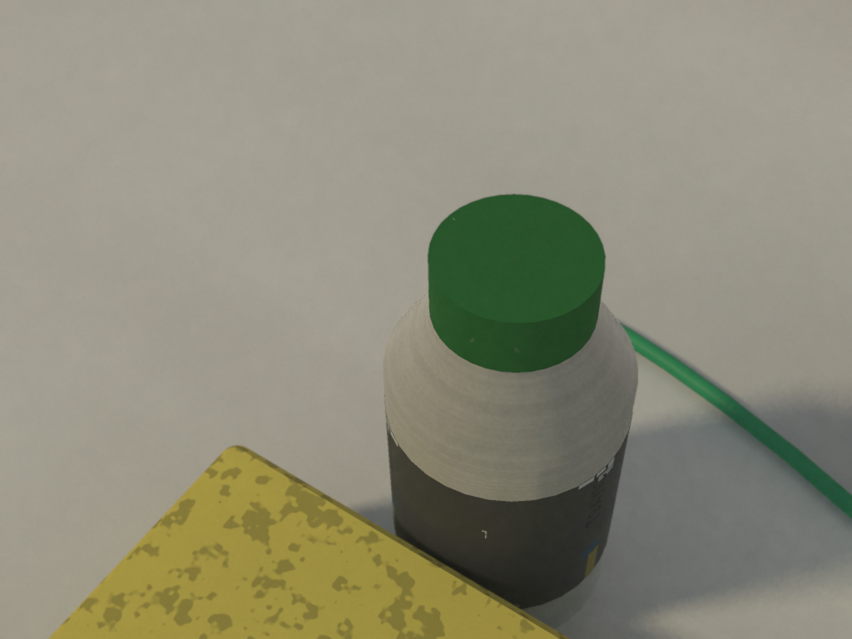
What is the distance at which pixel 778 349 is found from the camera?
30.9cm

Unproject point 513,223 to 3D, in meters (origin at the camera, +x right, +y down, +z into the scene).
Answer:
(0.015, -0.017, 0.204)

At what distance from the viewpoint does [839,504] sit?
0.28 meters

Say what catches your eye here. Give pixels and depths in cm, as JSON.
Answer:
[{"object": "bottle", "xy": [511, 404], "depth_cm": 20.2}]

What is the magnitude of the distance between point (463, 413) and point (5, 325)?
167 mm

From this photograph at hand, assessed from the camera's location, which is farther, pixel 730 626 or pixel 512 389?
pixel 730 626

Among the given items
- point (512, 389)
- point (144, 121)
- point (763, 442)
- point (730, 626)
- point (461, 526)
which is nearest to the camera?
point (512, 389)

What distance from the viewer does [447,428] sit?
0.678ft

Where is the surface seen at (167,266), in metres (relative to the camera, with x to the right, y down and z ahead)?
(-0.073, -0.015, 0.332)

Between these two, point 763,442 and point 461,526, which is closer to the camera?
point 461,526

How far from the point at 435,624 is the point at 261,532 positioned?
0.131ft

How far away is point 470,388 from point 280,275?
137 mm

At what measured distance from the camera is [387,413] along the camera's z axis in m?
0.23

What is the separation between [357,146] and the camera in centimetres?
36.4

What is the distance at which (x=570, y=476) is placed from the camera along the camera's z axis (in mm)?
211

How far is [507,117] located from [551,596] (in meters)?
0.17

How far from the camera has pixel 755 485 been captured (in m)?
0.28

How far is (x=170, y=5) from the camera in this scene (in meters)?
0.41
